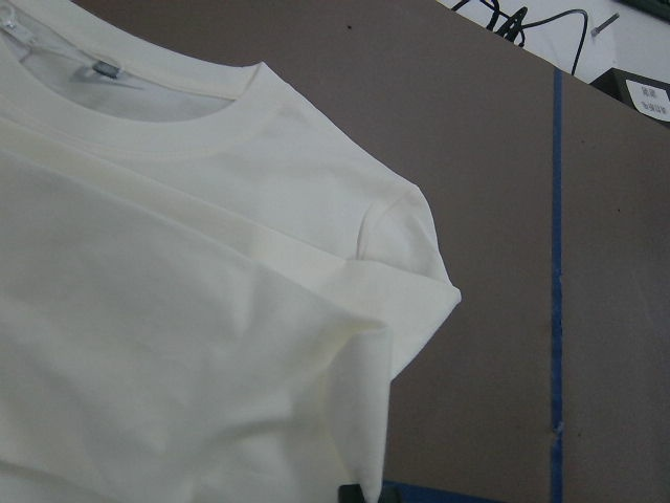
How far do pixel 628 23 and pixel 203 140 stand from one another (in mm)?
779

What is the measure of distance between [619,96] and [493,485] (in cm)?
49.7

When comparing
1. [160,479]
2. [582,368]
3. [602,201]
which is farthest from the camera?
[602,201]

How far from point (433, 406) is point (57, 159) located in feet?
0.859

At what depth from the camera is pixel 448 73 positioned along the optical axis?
415 millimetres

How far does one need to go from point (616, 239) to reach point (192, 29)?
0.387 metres

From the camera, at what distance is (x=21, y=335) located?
0.217 metres

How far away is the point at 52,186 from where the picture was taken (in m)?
0.236

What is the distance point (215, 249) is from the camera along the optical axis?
256 mm

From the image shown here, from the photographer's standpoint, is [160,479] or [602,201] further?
[602,201]

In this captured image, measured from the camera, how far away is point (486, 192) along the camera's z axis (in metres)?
0.387

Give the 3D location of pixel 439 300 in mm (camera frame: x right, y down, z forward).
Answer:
(65, 29, 307)

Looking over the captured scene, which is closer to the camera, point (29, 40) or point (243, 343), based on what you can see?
point (243, 343)

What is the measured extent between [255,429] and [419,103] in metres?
0.275

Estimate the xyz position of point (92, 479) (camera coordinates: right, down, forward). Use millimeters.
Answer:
(-108, 100, 216)

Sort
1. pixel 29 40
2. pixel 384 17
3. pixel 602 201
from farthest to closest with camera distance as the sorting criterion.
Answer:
pixel 602 201, pixel 384 17, pixel 29 40

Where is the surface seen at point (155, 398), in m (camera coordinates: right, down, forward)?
(-0.086, 0.069, 0.232)

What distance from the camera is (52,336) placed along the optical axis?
22.3 centimetres

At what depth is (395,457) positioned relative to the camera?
11.25 inches

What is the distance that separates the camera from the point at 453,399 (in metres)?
0.314

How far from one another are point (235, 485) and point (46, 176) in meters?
0.175

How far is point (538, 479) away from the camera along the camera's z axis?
1.050 feet

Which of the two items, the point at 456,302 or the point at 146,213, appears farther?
the point at 456,302
